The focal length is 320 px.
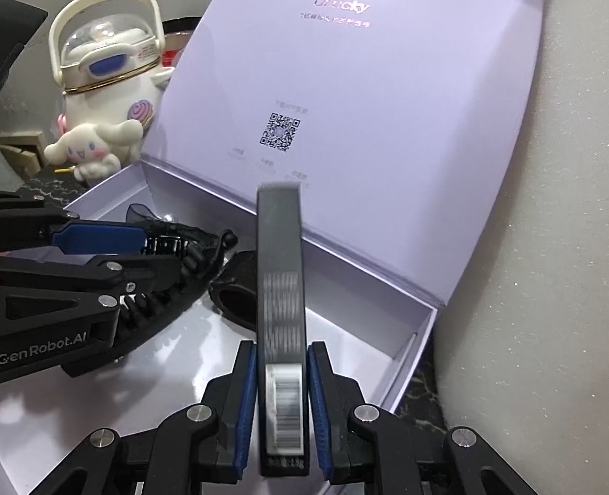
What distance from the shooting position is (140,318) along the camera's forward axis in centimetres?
15.7

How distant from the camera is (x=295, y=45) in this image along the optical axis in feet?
0.524

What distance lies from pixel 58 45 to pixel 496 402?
0.368m

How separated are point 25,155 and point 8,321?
98.2 cm

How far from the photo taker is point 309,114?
0.157 meters

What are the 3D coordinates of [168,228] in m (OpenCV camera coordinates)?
(-0.085, -0.013, 0.189)

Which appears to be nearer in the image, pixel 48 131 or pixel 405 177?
pixel 405 177

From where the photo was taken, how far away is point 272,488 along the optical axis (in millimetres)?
121

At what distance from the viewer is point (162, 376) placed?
156 millimetres

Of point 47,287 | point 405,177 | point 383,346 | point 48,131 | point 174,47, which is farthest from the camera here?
point 48,131

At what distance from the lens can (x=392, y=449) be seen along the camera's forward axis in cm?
6.1

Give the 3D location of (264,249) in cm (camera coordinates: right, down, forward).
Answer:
(-1.6, 0.1, 12.9)

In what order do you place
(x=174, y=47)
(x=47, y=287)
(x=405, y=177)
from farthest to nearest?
(x=174, y=47) → (x=405, y=177) → (x=47, y=287)

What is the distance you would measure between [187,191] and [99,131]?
0.267 ft

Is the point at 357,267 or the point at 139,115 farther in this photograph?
the point at 139,115

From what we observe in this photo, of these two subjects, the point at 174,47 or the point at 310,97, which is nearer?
the point at 310,97

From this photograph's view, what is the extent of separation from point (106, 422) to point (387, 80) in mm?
232

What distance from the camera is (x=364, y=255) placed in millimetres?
148

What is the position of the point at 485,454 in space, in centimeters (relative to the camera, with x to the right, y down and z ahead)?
(4.4, 4.8, 5.6)

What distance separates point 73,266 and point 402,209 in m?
0.139

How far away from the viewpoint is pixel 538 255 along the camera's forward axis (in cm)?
10.7

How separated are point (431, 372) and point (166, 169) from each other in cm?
21.4

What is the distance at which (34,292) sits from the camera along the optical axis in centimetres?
7.1
